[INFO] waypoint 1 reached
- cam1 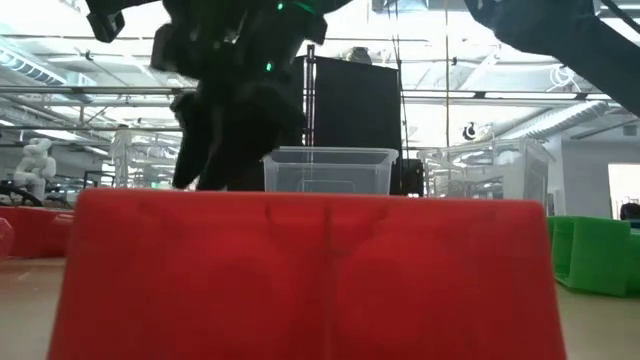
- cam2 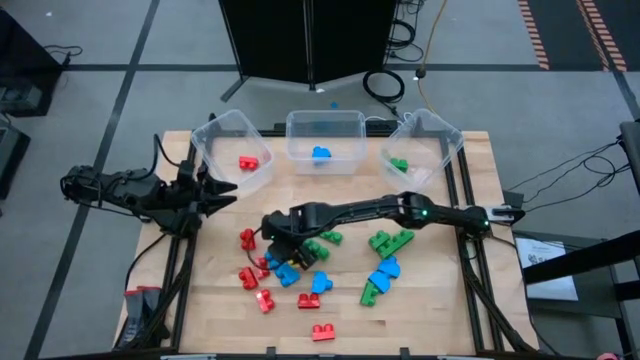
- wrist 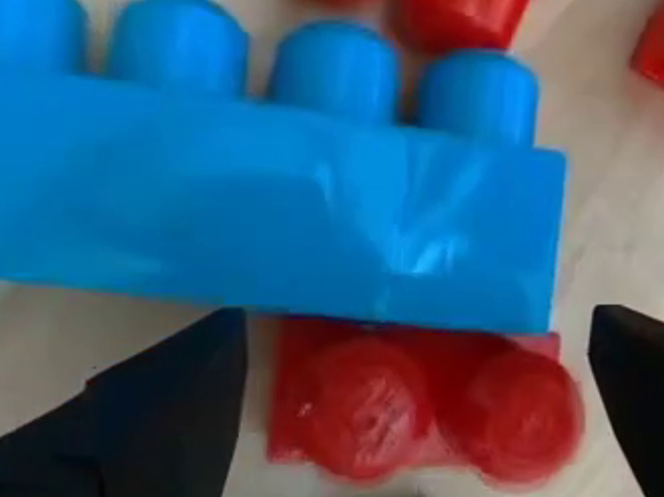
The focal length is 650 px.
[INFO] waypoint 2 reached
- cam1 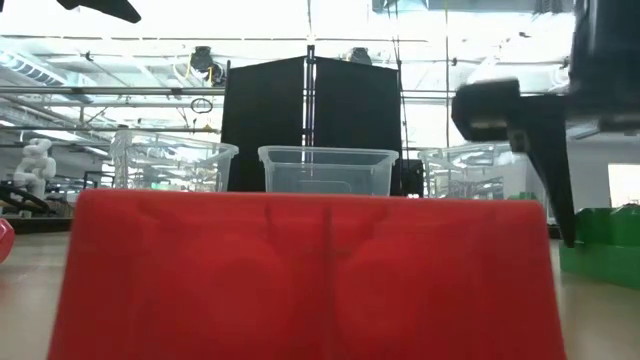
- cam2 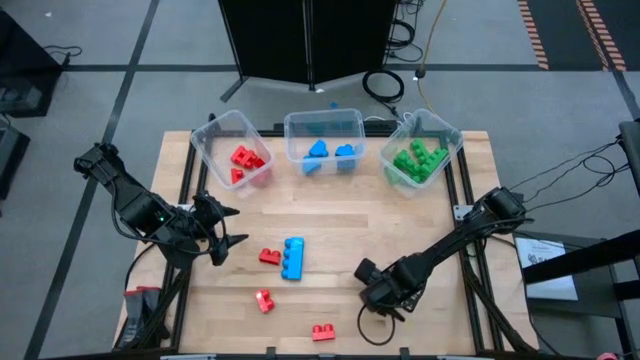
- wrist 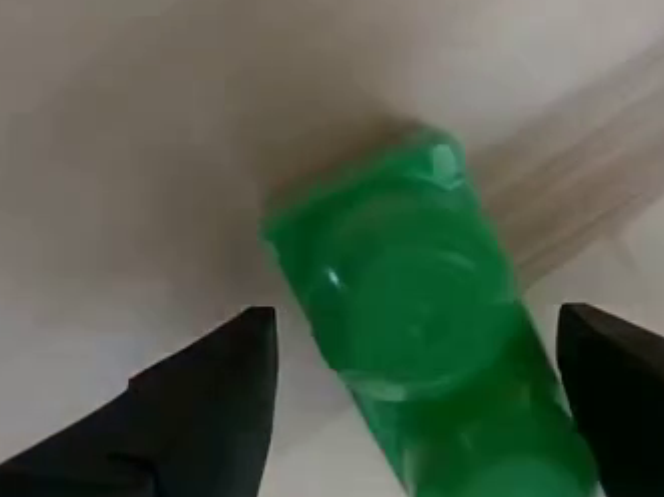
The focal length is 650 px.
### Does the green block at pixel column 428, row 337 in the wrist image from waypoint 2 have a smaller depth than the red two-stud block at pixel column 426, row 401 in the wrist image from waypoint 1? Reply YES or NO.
YES

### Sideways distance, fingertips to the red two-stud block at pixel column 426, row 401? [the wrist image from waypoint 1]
0.1 inches right

